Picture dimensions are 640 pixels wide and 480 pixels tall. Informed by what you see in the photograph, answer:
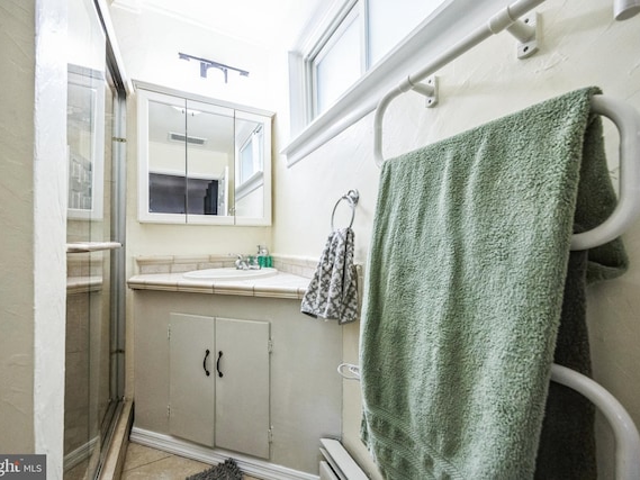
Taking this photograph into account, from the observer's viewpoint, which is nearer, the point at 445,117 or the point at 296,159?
the point at 445,117

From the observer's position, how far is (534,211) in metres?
0.35

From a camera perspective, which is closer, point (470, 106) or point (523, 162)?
point (523, 162)

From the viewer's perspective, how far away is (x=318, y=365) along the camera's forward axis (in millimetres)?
1116

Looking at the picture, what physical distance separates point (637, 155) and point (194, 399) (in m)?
1.61

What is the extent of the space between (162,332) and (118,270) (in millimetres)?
523

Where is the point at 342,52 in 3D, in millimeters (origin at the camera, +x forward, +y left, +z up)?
(1468, -121, 997)

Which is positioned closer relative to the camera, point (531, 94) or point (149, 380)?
point (531, 94)

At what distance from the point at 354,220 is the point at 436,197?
0.56 m

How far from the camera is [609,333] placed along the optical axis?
0.42 meters

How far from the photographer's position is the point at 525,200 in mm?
371

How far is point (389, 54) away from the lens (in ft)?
2.76

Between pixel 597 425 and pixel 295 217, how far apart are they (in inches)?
57.8

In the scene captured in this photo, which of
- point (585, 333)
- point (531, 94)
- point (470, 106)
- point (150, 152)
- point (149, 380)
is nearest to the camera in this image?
point (585, 333)

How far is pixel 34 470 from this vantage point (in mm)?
498

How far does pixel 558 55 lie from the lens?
488mm

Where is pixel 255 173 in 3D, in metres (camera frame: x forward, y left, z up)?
(1.95, 0.45, 0.46)

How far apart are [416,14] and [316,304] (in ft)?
3.49

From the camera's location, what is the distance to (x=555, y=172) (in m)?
0.34

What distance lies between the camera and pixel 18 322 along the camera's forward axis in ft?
1.54

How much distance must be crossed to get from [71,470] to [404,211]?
3.88 ft

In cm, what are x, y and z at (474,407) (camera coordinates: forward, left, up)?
(40, -23, -25)

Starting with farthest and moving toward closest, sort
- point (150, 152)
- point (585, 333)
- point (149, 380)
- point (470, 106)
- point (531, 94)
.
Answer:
point (150, 152) > point (149, 380) > point (470, 106) > point (531, 94) > point (585, 333)
